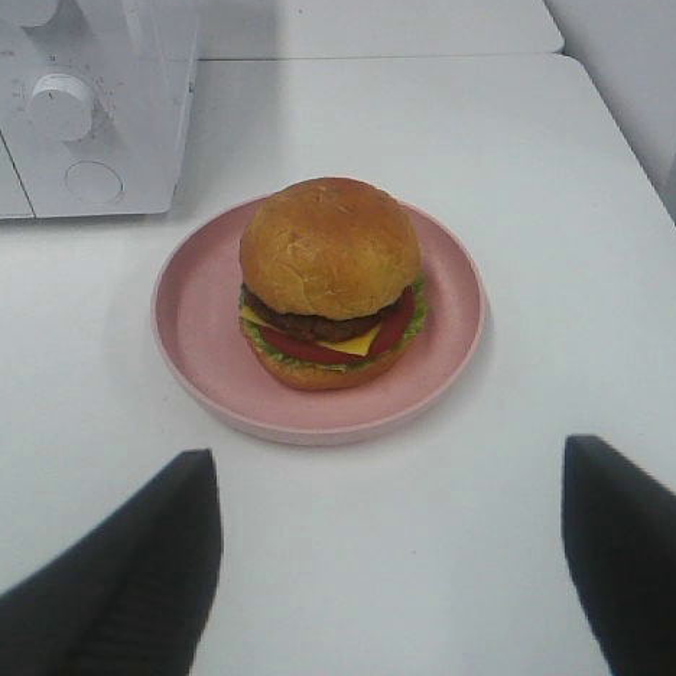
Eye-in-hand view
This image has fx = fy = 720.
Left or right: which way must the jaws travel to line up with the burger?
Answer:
left
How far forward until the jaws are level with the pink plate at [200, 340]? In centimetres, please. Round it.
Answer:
31
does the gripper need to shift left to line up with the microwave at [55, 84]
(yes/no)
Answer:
Yes
